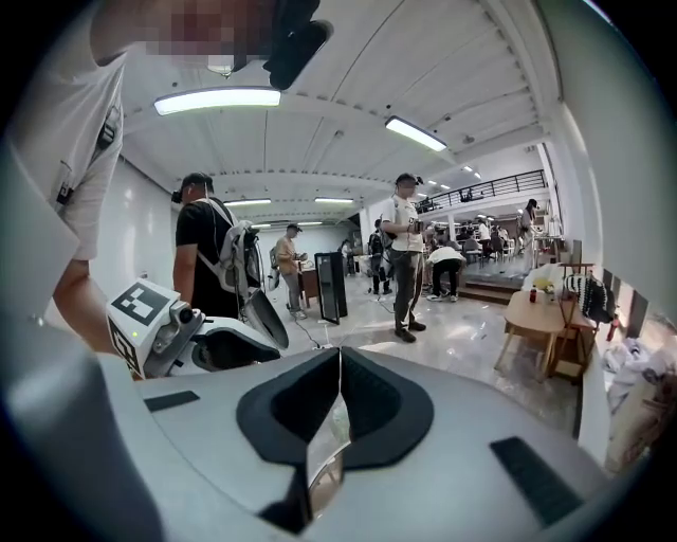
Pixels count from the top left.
Q1. If I'm looking through this camera, how far away is pixel column 287, row 155?
A1. 2.44 m

Q2. For pixel column 337, row 218 and pixel column 371, row 309, how much farther from the camera is the first?
A2. 2.25 m

Q3. What's the depth to pixel column 380, row 138?
A3. 2.20 m

